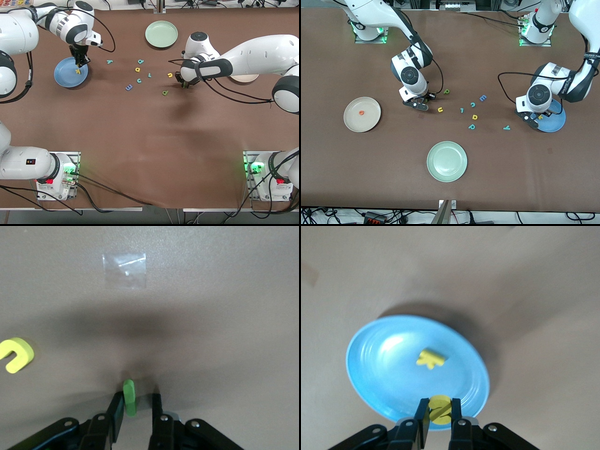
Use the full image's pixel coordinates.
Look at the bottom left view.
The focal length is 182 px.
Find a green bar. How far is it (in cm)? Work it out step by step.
Location: (129, 397)
Edge pixels: (127, 379), (131, 416)
Size in pixels = √((131 - 127)² + (416 - 379)²) = 37 px
Actual size ≈ 3.3 cm
Distance = focal length × actual size / size in pixels = 182 × 3.3 / 37 = 16.2 cm
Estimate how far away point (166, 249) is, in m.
0.125
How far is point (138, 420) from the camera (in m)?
0.164
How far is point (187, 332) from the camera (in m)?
0.141
